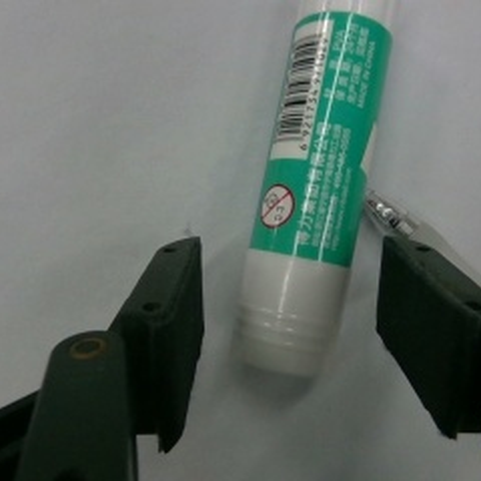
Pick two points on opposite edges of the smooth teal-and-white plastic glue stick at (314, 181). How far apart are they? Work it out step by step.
Real size ≈ 2.3 cm
Edge pixels: (265, 171), (363, 192)
Size in pixels = √((363 − 265)² + (192 − 171)²) = 100 px
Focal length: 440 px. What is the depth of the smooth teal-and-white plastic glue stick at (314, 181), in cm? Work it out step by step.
Distance = focal length × real size / size in pixels = 440 × 2.3 / 100 = 10.1 cm
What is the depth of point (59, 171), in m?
0.121
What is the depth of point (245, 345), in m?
0.101
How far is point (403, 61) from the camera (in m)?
0.120
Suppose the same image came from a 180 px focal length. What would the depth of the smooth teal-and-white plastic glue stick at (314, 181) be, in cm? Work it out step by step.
Distance = focal length × real size / size in pixels = 180 × 2.3 / 100 = 4.1 cm
